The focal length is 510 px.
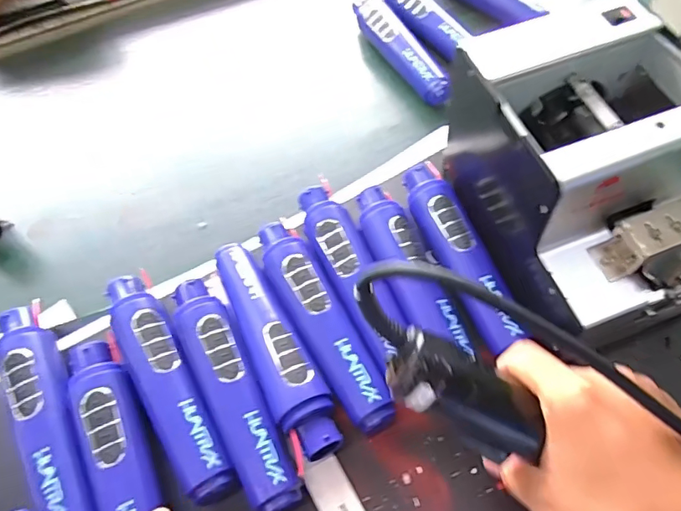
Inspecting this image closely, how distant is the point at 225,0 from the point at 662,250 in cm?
60.5

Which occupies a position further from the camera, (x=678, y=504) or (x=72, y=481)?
(x=72, y=481)

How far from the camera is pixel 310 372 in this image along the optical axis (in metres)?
0.34

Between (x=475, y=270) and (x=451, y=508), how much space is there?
0.16 m

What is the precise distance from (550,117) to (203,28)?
479 mm

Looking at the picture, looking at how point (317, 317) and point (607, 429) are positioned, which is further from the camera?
point (317, 317)

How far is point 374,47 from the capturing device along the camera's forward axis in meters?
0.55

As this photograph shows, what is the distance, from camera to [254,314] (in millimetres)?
370

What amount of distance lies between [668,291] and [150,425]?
339 millimetres

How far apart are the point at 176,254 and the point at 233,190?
80 mm

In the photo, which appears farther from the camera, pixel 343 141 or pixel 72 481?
pixel 343 141

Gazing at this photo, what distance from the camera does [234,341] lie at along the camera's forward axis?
0.36 m

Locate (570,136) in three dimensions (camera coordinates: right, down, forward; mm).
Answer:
(166, -85, 352)

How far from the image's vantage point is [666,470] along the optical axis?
21.1 cm

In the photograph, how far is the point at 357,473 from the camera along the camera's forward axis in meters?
0.33

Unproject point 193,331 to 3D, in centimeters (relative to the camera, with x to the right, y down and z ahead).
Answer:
(-10.1, 5.2, 35.9)

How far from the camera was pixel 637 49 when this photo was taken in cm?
31.6

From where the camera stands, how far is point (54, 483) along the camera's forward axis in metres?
0.32

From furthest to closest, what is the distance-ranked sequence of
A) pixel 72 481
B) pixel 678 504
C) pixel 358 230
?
pixel 358 230
pixel 72 481
pixel 678 504

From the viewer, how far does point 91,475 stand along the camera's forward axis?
0.33 meters

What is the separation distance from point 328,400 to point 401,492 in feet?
0.25

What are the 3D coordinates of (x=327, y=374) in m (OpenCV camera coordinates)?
(-0.008, 0.081, 0.343)

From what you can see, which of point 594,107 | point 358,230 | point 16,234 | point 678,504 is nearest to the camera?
point 678,504
